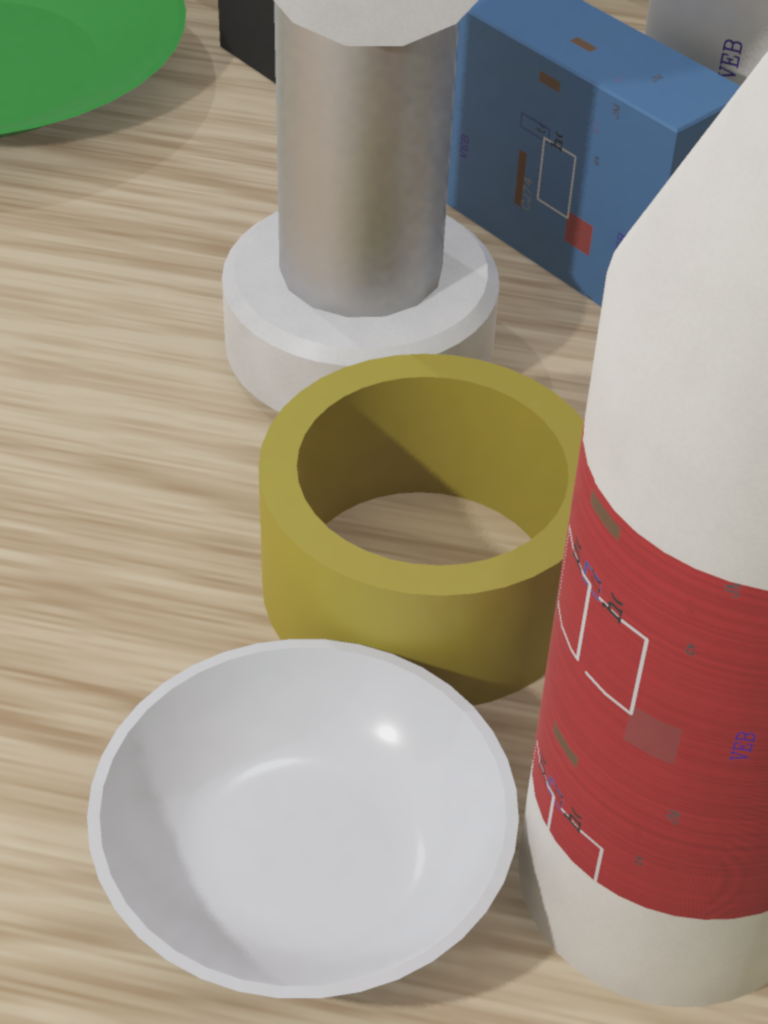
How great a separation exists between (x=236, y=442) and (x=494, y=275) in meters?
0.102

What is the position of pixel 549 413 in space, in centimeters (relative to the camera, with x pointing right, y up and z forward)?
(4.8, 2.9, 49.1)

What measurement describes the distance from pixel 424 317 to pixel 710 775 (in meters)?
0.233

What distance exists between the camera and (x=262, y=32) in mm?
690

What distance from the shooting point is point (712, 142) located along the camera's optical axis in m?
0.284

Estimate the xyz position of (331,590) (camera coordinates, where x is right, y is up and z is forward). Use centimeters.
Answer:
(-1.4, -2.1, 45.1)

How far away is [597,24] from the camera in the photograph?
579mm

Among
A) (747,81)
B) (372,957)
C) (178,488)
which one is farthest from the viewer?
(178,488)

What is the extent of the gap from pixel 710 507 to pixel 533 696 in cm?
18.9

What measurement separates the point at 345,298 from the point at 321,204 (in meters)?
0.034

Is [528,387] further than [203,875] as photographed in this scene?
Yes

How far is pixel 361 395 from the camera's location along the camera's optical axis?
498mm

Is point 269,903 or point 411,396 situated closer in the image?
point 269,903

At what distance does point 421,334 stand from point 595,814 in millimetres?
204

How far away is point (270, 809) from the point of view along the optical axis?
17.48 inches

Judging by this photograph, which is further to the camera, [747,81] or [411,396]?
[411,396]

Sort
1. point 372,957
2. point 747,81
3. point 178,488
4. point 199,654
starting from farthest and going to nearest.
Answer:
point 178,488
point 199,654
point 372,957
point 747,81

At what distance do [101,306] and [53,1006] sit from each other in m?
0.269

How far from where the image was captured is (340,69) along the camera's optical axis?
478 mm

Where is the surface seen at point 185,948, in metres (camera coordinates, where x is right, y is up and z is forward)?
(-0.047, -0.103, 0.400)

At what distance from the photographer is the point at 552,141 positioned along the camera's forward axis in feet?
1.906

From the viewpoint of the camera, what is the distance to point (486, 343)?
0.557 meters

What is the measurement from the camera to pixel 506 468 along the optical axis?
515 millimetres
